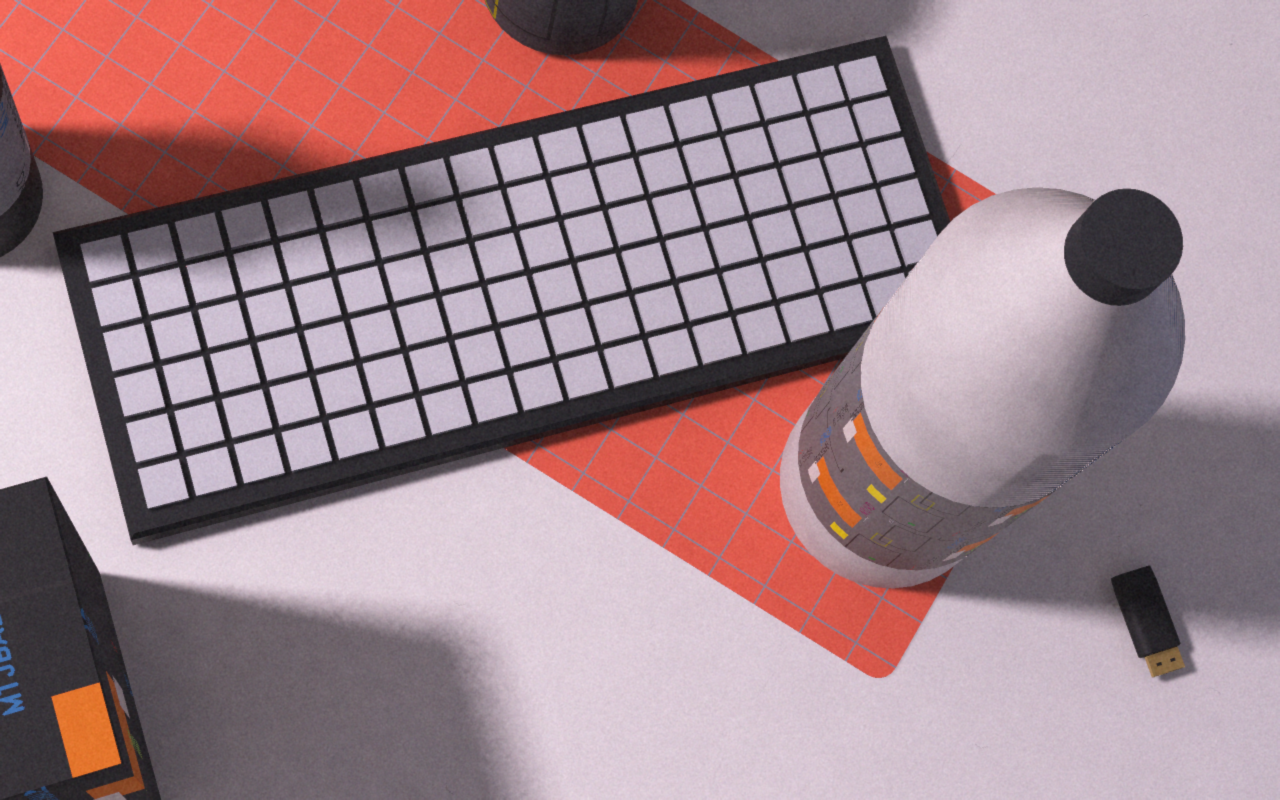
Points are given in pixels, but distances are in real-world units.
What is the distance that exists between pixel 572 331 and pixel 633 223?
0.175 ft

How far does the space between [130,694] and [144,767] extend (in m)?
0.05

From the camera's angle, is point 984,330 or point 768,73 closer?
point 984,330

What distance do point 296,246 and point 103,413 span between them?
0.332 feet

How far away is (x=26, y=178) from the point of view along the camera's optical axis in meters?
0.90

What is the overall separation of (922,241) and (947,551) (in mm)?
155

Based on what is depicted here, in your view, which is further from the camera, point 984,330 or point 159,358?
point 159,358

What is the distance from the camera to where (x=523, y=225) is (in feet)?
3.10

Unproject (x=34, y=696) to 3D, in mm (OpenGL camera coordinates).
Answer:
(-189, -93, -723)

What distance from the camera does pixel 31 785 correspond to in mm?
716

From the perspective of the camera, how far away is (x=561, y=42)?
96.3 cm

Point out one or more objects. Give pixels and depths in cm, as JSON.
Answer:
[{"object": "keyboard", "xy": [496, 285], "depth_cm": 93.4}]

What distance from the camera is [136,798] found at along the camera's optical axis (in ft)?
2.67

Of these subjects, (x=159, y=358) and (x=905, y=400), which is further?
(x=159, y=358)

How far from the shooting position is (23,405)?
916mm

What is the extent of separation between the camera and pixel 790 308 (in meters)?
0.95

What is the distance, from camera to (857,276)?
954 millimetres

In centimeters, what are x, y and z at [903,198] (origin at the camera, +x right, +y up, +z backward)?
(11.0, 8.4, -96.6)
